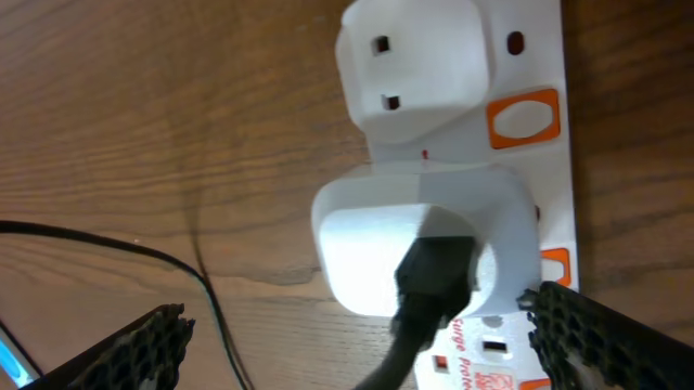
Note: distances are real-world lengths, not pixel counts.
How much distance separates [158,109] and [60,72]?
87 mm

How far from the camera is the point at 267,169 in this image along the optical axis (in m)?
0.18

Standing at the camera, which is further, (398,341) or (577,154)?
(577,154)

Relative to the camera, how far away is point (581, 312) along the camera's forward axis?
7.3cm

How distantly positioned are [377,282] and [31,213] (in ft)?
1.12

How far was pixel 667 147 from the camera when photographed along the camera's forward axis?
0.378ft

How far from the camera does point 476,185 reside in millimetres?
96

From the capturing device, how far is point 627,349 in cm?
6.0

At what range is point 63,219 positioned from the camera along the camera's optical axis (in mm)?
284

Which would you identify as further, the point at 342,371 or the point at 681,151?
the point at 342,371

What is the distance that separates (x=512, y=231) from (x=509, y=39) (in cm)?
5.6

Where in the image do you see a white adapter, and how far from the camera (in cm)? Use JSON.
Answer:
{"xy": [371, 251], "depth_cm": 10.6}

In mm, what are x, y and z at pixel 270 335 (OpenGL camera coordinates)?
(-47, -91, -226)

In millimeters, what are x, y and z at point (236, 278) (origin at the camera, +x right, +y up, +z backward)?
(-67, -54, -221)

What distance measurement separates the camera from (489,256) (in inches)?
3.60

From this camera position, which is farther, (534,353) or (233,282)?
(233,282)

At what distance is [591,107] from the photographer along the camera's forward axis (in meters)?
0.12

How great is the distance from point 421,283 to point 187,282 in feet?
0.71
